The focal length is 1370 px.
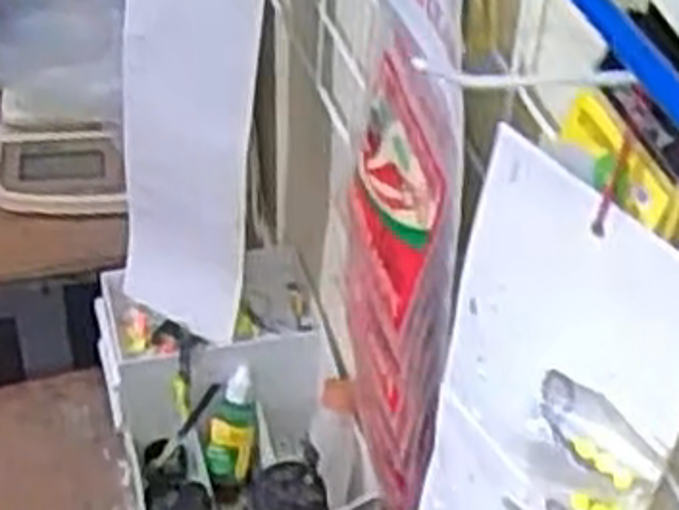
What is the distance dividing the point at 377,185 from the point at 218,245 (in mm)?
300

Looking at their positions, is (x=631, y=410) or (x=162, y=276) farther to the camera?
(x=162, y=276)

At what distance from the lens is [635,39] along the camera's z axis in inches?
15.84

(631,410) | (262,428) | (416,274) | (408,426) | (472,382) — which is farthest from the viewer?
(262,428)

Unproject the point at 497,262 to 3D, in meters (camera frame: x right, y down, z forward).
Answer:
(0.055, 0.003, 0.477)

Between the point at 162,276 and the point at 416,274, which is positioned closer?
the point at 416,274

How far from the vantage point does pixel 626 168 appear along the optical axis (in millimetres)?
423

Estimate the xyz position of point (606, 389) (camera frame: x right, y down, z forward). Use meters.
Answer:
(0.089, 0.045, 0.457)

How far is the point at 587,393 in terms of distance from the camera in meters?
0.465

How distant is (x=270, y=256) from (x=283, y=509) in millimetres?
287

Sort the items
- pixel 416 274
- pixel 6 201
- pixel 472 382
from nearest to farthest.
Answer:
pixel 472 382, pixel 416 274, pixel 6 201

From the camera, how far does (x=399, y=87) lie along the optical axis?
24.72 inches

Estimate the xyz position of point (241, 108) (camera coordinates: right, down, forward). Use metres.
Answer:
(-0.060, -0.090, 0.837)

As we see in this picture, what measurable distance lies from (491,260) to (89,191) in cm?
58.8

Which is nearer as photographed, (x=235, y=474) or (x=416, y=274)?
(x=416, y=274)

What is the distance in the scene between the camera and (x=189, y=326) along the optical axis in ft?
3.165

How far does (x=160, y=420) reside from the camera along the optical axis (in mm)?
941

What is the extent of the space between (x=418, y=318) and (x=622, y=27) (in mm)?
243

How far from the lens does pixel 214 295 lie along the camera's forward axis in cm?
95.0

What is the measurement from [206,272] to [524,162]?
0.514m

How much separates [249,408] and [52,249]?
20.0 centimetres

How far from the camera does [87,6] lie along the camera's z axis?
43.62 inches

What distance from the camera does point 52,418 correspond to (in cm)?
99.0
